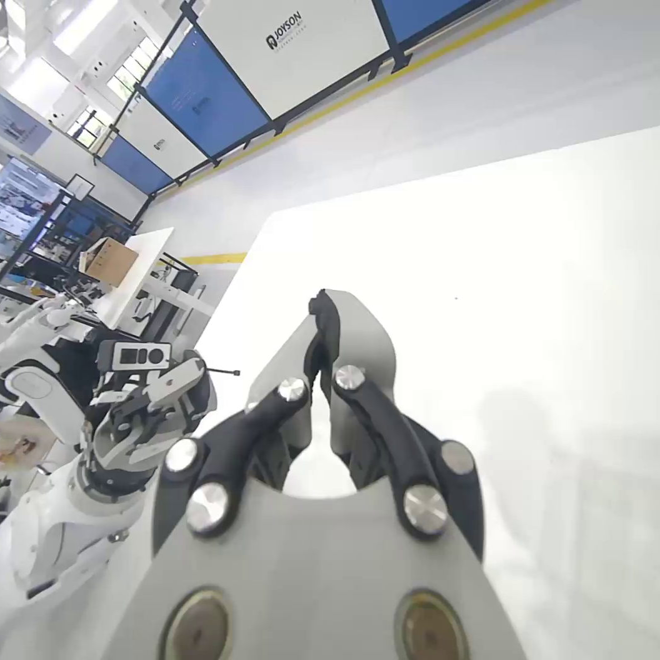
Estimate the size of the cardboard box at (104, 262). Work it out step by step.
Physical size ≈ 21.7 cm
Endpoints: (95, 278), (117, 241)
Size in the image = √((117 − 95)² + (278 − 241)²) = 43 px
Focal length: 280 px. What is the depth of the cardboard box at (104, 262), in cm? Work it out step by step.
Distance from the camera = focal length × physical size ÷ size in the image = 280 × 21.7 ÷ 43 = 141.3 cm
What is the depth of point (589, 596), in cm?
19.5
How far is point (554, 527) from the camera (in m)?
0.22
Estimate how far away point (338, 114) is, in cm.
227.5
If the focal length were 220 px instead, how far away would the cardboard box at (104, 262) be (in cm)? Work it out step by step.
Distance from the camera = focal length × physical size ÷ size in the image = 220 × 21.7 ÷ 43 = 111.0 cm
